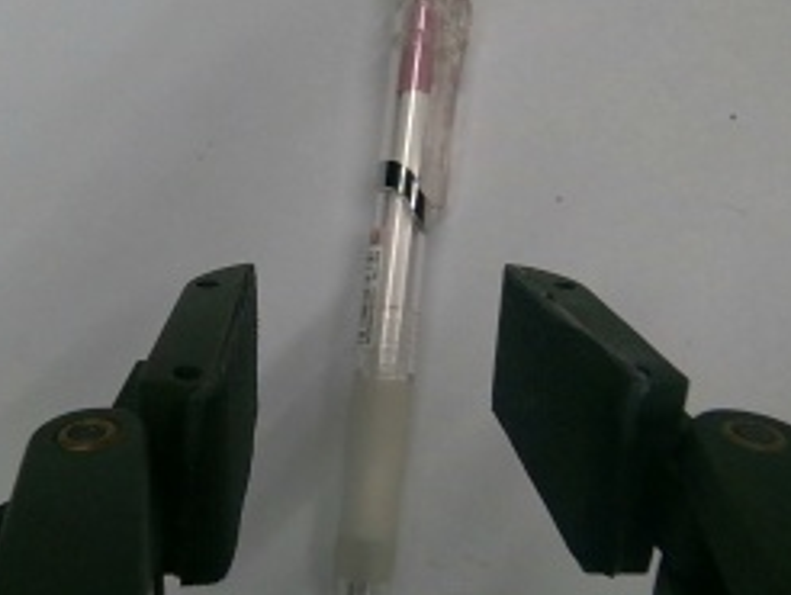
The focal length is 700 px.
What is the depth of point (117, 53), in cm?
15.0
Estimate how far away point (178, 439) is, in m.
0.07
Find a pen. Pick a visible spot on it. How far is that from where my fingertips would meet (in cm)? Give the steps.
Where the fingertips would meet: pixel (393, 328), depth ≈ 11.2 cm
Pen: pixel (397, 316), depth ≈ 14.4 cm
Forward = object depth - fingertip depth = 14.4 - 11.2 = 3.2 cm
Right of the fingertips ≈ 0.4 cm
Down from the fingertips ≈ -0.2 cm
Straight-line distance = √(forward² + right² + down²) = √(3.2² + 0.4² + (-0.2)²) = 3.2 cm
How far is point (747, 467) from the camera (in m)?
0.07
